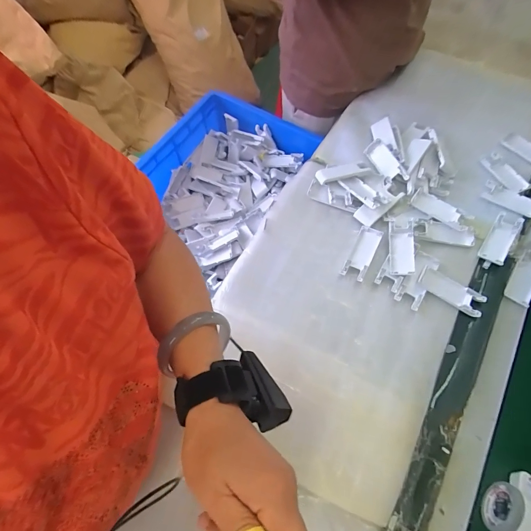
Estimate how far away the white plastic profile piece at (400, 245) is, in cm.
55.1
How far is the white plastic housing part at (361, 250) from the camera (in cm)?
55.6
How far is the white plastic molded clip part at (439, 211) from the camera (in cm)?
59.2
